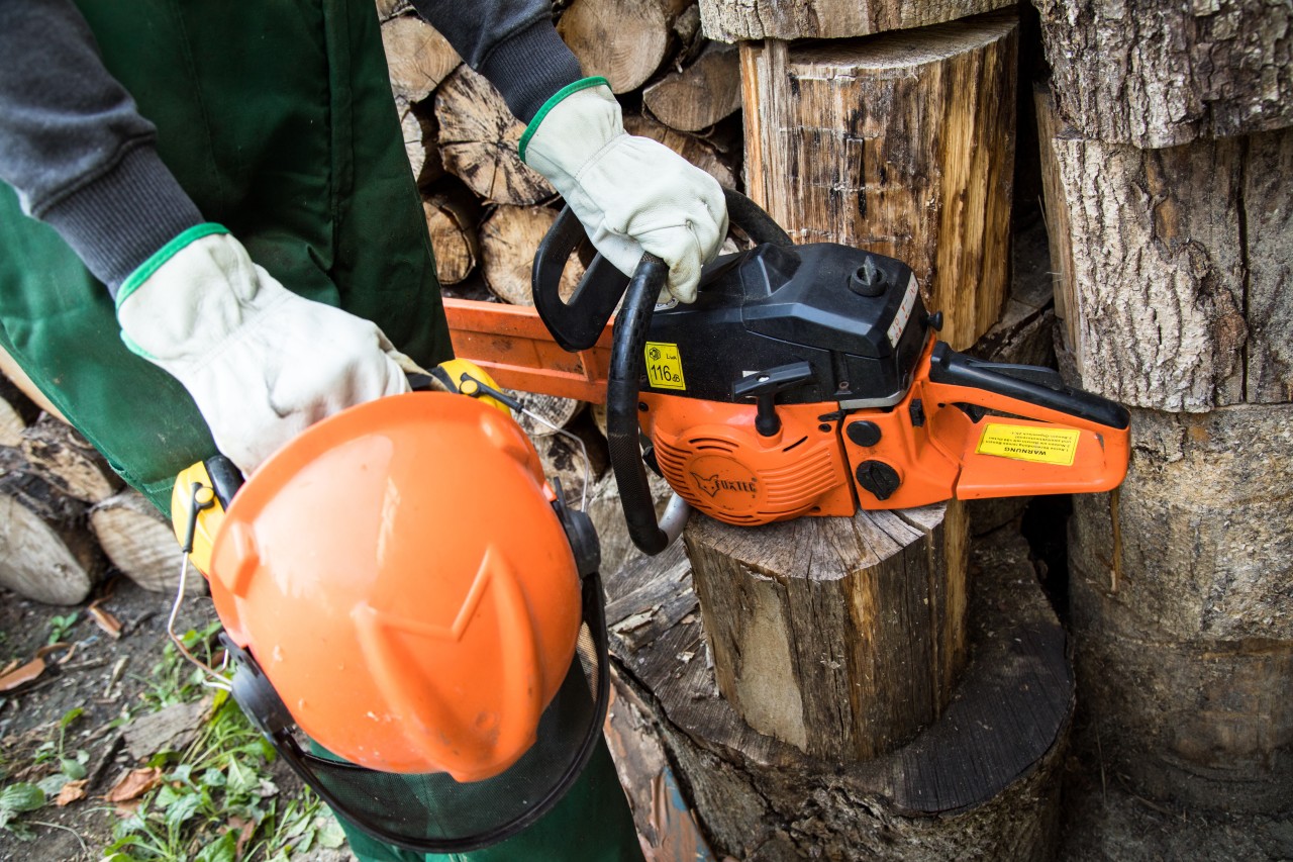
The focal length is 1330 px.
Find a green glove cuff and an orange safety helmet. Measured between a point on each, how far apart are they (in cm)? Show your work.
Green glove cuff: at (165, 258), depth ~ 77.9 cm
Orange safety helmet: at (418, 617), depth ~ 75.1 cm
Difference across the image ~ 25.8 cm
Depth difference = 77.9 - 75.1 = 2.8 cm
Straight-line distance = sqrt(difference across the image**2 + depth difference**2) = sqrt(25.8**2 + 2.8**2) = 26.0 cm
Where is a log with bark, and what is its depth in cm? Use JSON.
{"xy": [880, 795], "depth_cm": 118.6}
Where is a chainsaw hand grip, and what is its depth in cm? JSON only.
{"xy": [627, 402], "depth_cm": 94.4}
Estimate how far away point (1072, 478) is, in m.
1.020
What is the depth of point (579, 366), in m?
1.278
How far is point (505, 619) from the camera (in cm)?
77.6
